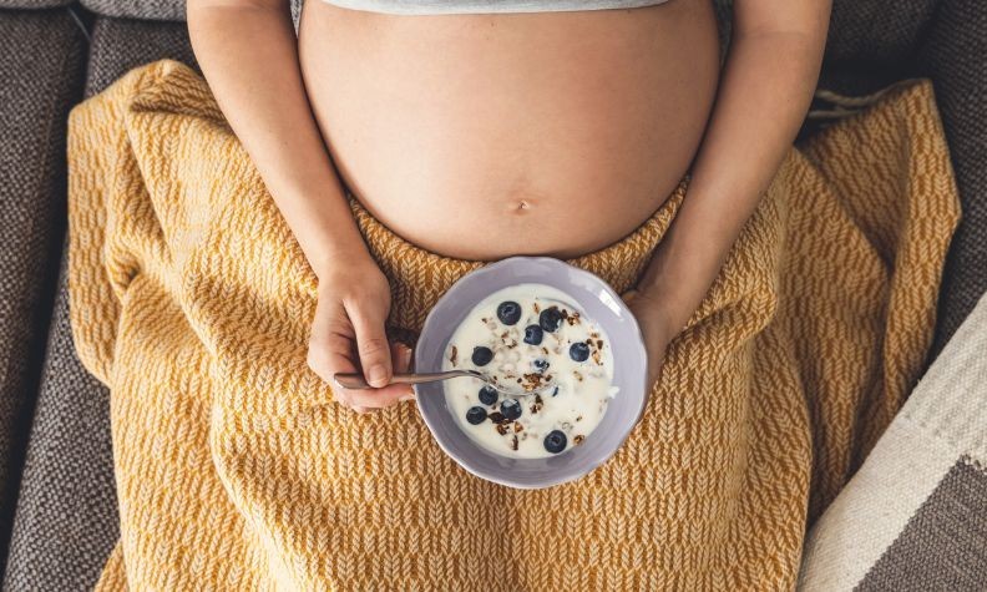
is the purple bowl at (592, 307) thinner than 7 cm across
no

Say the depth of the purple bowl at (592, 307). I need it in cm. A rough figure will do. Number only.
91

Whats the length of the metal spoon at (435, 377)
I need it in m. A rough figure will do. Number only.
0.15

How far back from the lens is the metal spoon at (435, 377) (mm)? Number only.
878

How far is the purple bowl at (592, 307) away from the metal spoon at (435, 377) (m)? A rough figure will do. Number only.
0.12

